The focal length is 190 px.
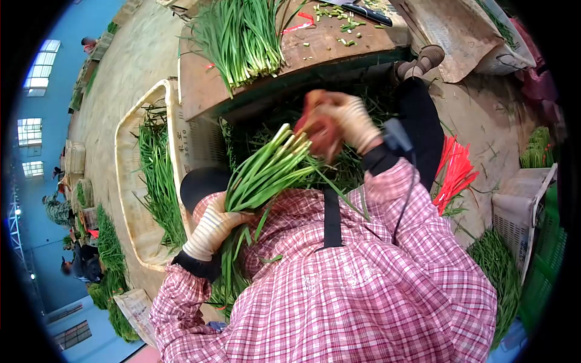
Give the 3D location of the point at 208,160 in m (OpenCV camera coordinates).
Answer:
(-0.301, -0.094, 0.641)

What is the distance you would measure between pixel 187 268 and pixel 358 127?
0.393 m

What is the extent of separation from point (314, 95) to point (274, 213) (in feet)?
0.904

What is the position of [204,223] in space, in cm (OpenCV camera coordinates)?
(-14.7, 6.5, 29.4)

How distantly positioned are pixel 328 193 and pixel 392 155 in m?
0.178

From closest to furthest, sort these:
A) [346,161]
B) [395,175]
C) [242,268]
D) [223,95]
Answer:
[395,175], [223,95], [242,268], [346,161]

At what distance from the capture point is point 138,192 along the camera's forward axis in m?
0.683

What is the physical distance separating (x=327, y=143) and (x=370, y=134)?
0.090 meters

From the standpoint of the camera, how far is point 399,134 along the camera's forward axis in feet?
0.892

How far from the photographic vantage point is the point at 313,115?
1.159 feet

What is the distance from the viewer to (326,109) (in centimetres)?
33.6

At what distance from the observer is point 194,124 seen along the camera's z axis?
23.58 inches

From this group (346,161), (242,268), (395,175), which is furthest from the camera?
(346,161)

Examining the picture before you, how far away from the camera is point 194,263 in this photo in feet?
0.896

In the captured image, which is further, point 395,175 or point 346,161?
point 346,161

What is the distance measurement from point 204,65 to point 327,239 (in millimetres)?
504

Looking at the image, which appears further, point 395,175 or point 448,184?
point 448,184

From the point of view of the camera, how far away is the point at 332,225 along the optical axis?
1.126ft

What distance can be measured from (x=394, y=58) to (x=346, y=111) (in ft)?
1.092

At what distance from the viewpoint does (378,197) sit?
312 mm

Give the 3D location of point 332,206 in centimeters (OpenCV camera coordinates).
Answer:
(9.1, 4.3, 38.2)

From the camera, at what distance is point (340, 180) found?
0.594 m
